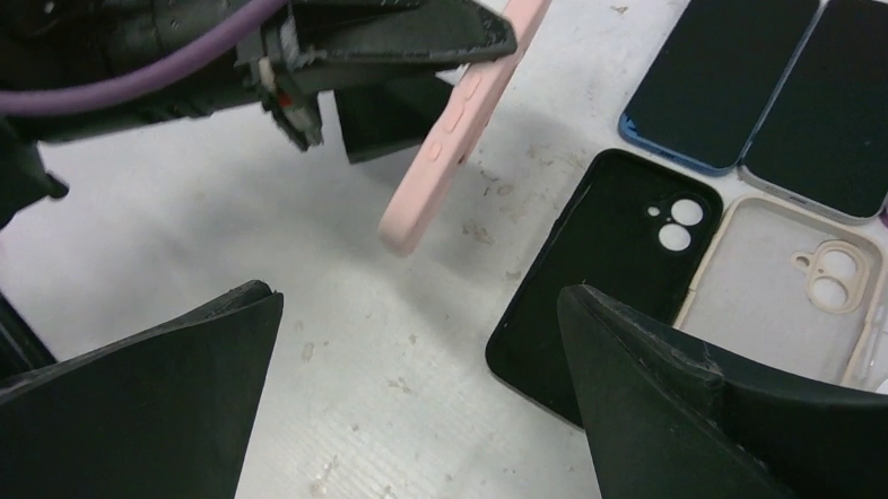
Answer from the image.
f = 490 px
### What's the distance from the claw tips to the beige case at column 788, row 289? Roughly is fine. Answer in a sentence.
Measured from the fingertips, the beige case at column 788, row 289 is 9 in away.

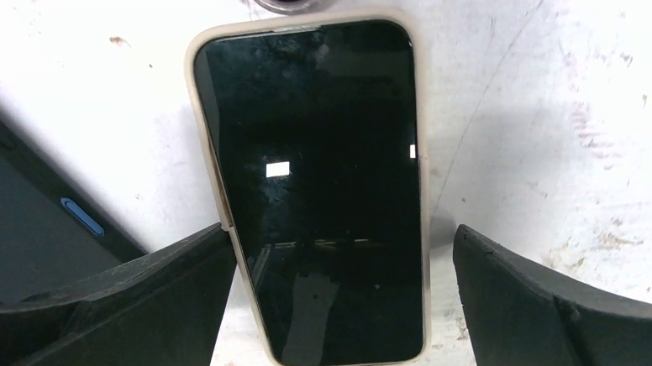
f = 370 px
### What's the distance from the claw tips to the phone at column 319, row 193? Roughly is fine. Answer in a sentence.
Measured from the fingertips, the phone at column 319, row 193 is 1 in away.

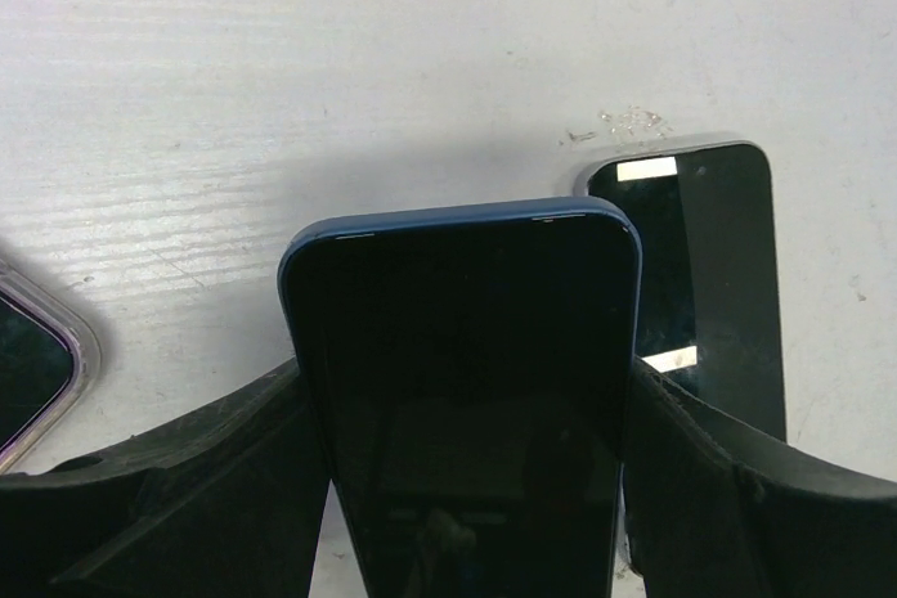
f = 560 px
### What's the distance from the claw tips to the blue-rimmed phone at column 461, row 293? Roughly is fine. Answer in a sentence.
Measured from the fingertips, the blue-rimmed phone at column 461, row 293 is 2 in away.

